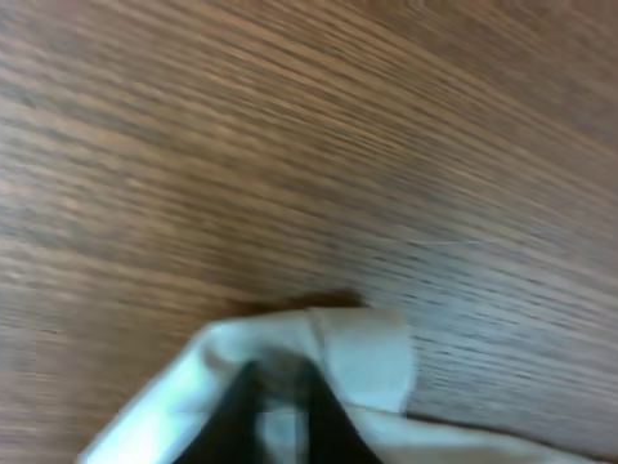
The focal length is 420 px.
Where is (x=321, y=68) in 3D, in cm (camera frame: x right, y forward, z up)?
(0.3, 10.2, 4.0)

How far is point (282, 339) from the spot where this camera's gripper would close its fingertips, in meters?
0.010

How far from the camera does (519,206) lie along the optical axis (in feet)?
0.424

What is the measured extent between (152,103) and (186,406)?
6.8 centimetres

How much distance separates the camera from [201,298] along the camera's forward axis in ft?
0.311

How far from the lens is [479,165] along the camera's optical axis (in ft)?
0.401

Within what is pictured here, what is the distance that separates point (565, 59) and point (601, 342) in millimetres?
94

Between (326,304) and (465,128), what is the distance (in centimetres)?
6.3

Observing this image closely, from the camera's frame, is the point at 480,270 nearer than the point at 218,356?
No

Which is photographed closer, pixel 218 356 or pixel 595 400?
pixel 218 356

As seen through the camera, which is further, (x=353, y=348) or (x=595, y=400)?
(x=595, y=400)

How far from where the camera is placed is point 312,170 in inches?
4.06

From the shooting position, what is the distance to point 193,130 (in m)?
0.092

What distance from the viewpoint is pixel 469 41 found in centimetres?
11.8

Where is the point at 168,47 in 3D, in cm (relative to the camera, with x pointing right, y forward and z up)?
(-3.1, 8.9, 4.0)

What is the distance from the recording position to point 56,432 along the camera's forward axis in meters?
0.085

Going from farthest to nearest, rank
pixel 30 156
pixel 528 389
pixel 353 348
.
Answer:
1. pixel 528 389
2. pixel 353 348
3. pixel 30 156

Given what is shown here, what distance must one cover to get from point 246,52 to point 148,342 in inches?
2.73

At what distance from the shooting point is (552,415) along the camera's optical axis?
0.141 meters

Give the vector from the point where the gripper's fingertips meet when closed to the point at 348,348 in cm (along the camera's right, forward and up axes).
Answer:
(1.7, 1.3, 0.4)

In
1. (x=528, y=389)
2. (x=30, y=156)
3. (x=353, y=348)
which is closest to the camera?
(x=30, y=156)

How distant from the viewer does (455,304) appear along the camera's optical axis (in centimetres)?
12.2

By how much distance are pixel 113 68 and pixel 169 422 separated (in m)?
0.078

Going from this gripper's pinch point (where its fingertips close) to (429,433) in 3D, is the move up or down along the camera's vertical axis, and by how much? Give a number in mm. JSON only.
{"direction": "down", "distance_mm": 25}

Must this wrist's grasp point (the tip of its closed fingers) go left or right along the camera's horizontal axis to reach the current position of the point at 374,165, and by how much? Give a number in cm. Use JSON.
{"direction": "right", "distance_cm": 2.3}

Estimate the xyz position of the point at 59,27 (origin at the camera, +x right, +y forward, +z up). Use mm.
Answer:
(-50, 81, 41)

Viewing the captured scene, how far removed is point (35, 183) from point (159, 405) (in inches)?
2.14
